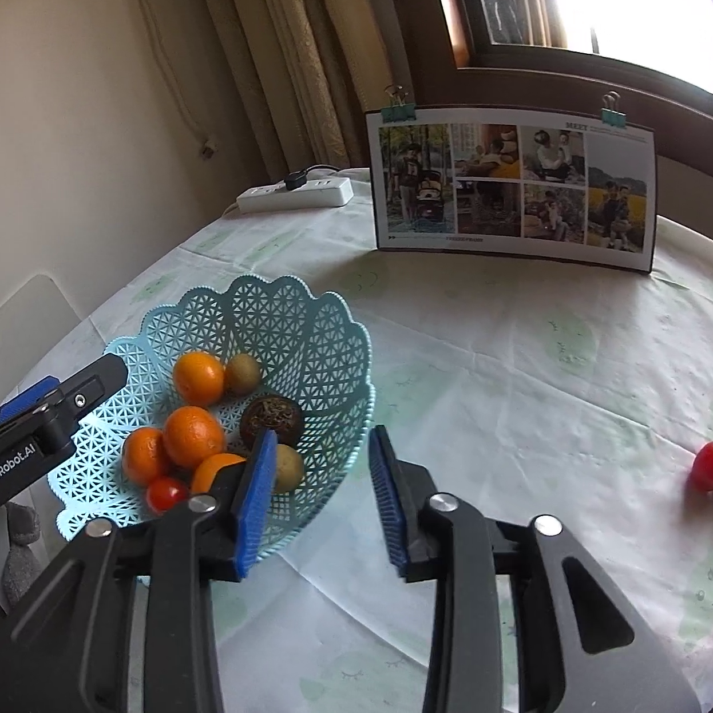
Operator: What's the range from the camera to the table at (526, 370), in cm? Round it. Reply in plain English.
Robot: From the viewpoint of this photo, the table at (526, 370) is 20 cm away.
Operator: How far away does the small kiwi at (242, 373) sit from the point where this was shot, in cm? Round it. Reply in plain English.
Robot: The camera sees the small kiwi at (242, 373) at a depth of 23 cm.
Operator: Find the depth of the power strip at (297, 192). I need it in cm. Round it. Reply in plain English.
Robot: Along the camera's viewing axis, the power strip at (297, 192) is 47 cm out.
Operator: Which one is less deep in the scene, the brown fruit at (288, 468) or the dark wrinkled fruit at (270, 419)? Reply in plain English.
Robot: Looking at the brown fruit at (288, 468) and the dark wrinkled fruit at (270, 419), the camera sits closer to the brown fruit.
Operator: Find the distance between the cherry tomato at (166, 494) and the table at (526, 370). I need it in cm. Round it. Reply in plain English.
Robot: Measured in 3D, the distance from the cherry tomato at (166, 494) to the table at (526, 370) is 23 cm.
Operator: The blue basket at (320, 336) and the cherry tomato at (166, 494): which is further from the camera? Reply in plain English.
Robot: Out of the blue basket at (320, 336) and the cherry tomato at (166, 494), the one further from the camera is the blue basket.
